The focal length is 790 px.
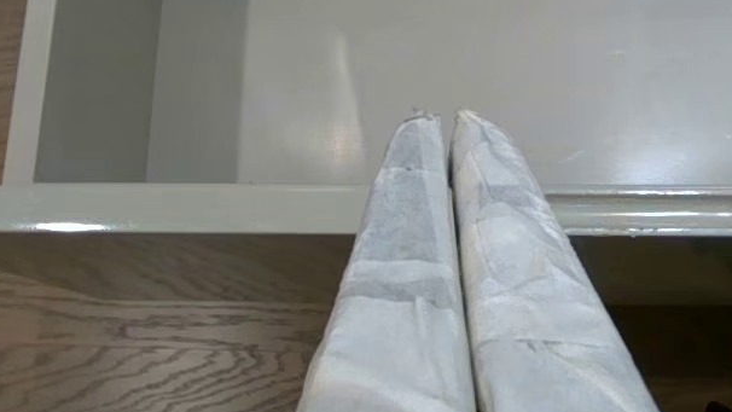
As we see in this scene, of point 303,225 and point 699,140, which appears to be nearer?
point 303,225

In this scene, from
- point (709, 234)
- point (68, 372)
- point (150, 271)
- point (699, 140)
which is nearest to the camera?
point (709, 234)

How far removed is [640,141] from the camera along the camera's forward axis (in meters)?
0.509

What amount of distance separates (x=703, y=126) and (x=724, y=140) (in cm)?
1.6

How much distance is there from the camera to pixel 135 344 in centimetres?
89.7

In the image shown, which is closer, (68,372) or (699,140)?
(699,140)

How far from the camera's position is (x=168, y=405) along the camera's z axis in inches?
34.59

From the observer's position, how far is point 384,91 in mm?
528

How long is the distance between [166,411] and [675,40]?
64.5cm

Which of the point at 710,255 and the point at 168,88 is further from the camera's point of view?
the point at 168,88

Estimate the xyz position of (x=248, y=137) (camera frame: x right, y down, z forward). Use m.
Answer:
(-0.075, -0.046, 0.525)

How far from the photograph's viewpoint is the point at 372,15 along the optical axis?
54.2 centimetres

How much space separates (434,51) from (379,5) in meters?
0.051

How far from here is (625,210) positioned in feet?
0.954

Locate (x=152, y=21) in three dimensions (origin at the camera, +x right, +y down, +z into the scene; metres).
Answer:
(-0.142, -0.126, 0.537)

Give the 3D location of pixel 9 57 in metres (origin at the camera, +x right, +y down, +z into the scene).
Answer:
(-0.442, -0.186, 0.993)

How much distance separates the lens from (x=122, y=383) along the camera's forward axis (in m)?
0.888

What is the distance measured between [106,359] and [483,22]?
1.945ft

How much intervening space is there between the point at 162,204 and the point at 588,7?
1.152 ft

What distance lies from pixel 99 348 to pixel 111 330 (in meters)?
0.024

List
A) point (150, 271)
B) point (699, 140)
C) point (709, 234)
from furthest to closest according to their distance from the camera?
1. point (699, 140)
2. point (150, 271)
3. point (709, 234)

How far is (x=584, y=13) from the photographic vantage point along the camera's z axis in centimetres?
53.3

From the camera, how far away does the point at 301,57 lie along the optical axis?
538 mm
